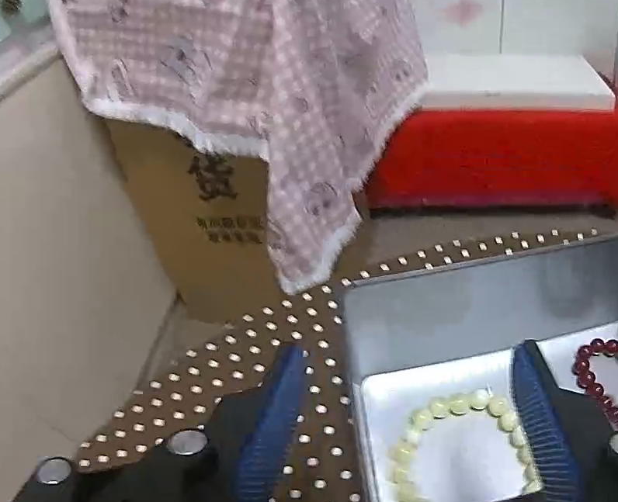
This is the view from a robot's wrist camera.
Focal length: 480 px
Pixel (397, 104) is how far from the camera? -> about 1.120 meters
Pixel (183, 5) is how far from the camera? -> about 0.667 meters
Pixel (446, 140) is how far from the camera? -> about 1.164 meters
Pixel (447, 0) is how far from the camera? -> about 1.236 meters
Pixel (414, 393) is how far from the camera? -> about 0.213 meters
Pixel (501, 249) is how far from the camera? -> about 0.271 meters
